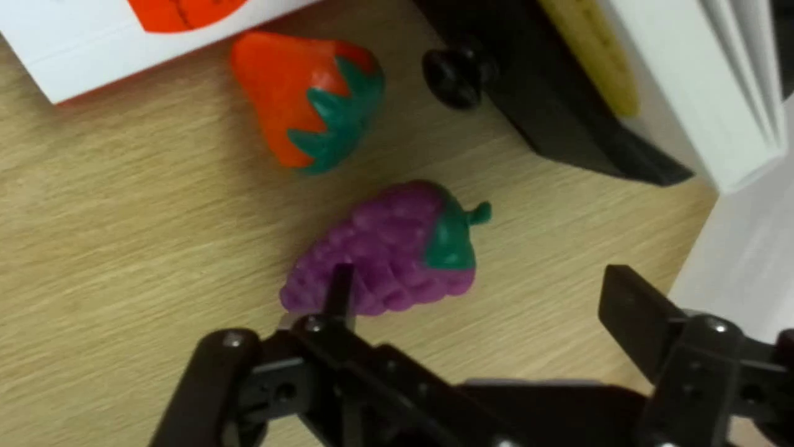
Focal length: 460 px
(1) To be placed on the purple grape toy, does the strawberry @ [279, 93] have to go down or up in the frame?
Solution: down
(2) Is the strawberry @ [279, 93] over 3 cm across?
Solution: yes
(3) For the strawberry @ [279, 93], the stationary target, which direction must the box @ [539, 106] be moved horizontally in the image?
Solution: left
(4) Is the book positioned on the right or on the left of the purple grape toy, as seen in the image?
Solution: right
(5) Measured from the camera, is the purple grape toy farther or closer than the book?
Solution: farther
